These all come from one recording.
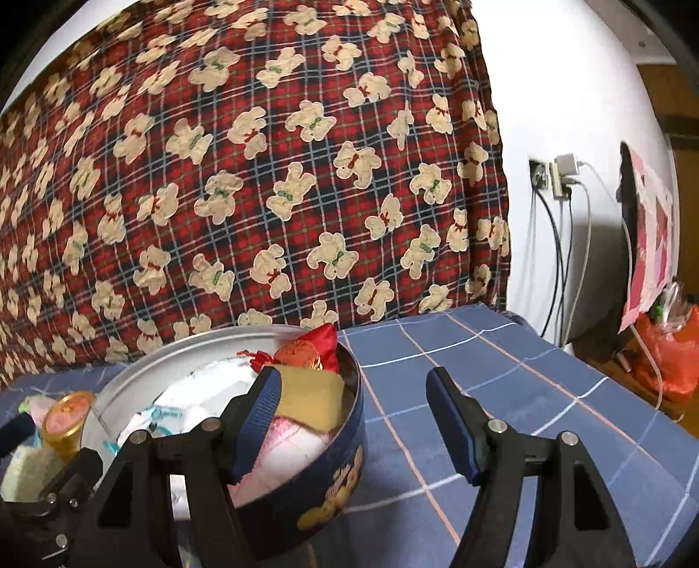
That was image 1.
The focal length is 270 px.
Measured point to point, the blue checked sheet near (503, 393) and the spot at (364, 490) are 17.4 cm apart.
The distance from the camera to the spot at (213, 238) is 34.3 cm.
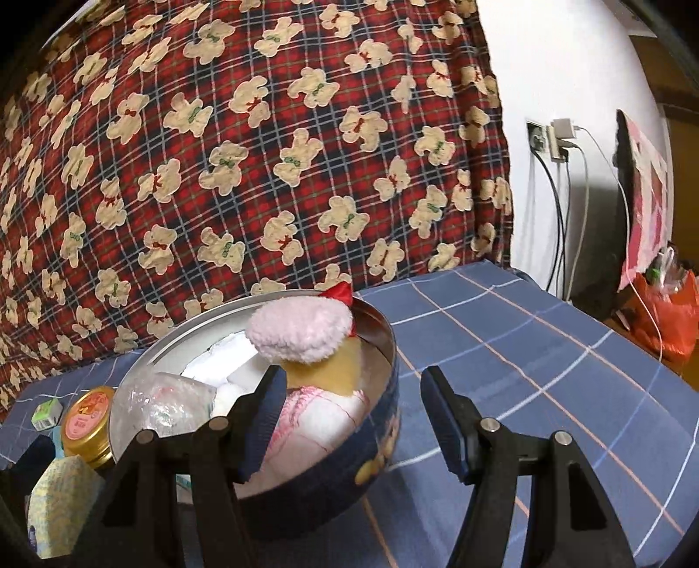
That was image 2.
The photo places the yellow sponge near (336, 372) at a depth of 19.4 cm.
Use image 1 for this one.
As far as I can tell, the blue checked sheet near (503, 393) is 23.9 cm from the camera.
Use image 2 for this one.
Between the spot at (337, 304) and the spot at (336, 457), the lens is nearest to the spot at (336, 457).
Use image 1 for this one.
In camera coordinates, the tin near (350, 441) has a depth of 14.9 cm.
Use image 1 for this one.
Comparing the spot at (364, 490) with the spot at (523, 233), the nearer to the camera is the spot at (364, 490).
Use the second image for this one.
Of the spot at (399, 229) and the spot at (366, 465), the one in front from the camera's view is the spot at (366, 465).
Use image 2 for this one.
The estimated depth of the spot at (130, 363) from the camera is 32.1 cm.
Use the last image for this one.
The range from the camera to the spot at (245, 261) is 37.3 cm.
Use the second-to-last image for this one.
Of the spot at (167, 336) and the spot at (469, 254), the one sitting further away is the spot at (469, 254).
